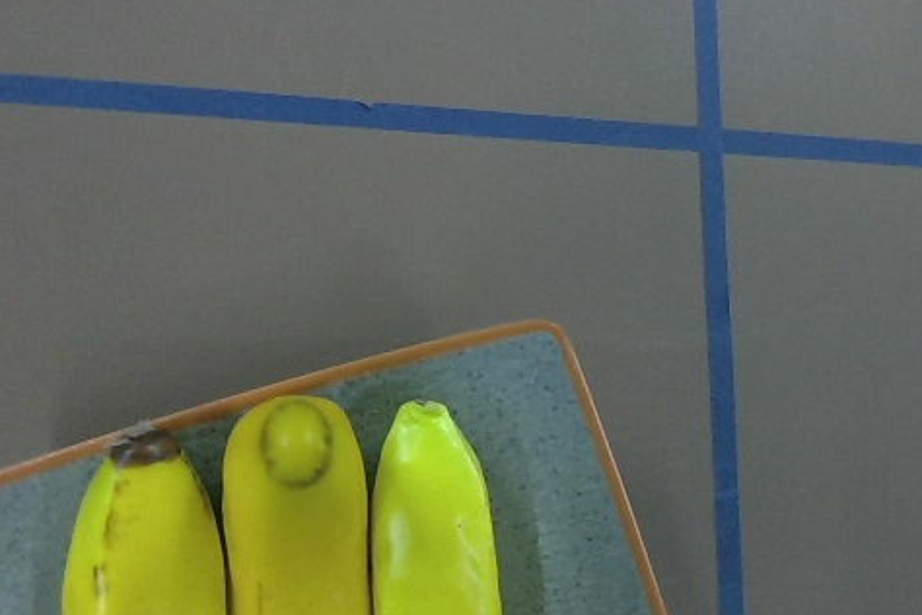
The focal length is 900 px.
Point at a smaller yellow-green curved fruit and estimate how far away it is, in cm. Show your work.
Pixel: (294, 475)
Opposite edges: (232, 590), (367, 581)
Size in the image = √((367 - 232)² + (590 - 581)²) = 135 px
Actual size ≈ 3.4 cm
Distance from the camera = focal length × actual size / size in the image = 900 × 3.4 / 135 = 22.7 cm
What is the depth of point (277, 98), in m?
0.318
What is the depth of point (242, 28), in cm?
31.8
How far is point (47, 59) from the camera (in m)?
0.301
